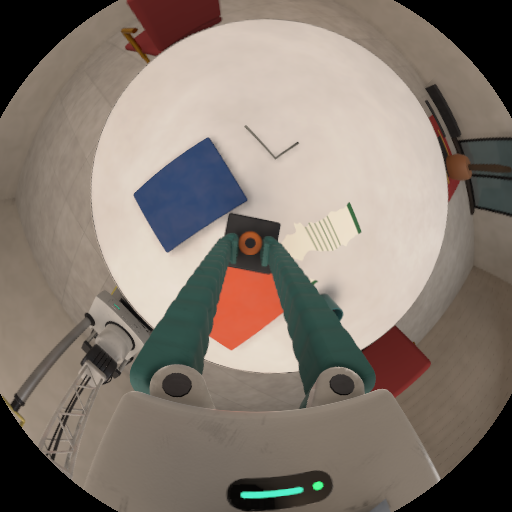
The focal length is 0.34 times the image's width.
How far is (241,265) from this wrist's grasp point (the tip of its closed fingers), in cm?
3.7

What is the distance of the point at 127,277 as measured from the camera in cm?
46.3

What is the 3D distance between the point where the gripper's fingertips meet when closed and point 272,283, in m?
0.194

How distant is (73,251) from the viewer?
1128 mm

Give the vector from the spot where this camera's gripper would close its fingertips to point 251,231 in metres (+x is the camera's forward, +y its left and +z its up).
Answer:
(0.015, -0.003, 0.033)

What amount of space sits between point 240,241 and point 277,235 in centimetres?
7.3

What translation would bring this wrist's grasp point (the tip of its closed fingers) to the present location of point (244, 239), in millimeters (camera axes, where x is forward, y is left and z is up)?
(-11, 8, 15)

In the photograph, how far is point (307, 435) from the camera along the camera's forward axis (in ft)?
0.072

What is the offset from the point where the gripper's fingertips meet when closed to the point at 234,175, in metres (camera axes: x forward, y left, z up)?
(0.099, 0.043, 0.188)

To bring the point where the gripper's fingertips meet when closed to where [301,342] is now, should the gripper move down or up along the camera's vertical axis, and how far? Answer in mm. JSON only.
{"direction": "down", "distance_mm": 61}

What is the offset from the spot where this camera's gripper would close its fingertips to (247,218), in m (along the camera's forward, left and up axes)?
(0.013, 0.005, 0.057)

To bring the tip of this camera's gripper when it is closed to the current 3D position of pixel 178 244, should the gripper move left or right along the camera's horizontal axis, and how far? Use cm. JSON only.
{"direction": "left", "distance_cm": 19.3}

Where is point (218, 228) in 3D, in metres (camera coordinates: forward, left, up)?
(0.439, 0.096, 0.071)

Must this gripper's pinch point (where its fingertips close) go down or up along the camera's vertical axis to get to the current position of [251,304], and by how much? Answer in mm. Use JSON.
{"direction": "down", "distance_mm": 150}

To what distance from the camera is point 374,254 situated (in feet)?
1.595

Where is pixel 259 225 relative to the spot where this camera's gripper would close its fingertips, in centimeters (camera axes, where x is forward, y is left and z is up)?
(1.5, -1.7, 4.4)

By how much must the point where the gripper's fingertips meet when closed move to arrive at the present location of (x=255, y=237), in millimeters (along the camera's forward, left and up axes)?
(-10, -10, 19)

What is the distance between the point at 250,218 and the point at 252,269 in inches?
3.69

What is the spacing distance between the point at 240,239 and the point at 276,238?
0.231ft

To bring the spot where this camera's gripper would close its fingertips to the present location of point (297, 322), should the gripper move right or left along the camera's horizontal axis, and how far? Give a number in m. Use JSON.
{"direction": "right", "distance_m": 0.037}
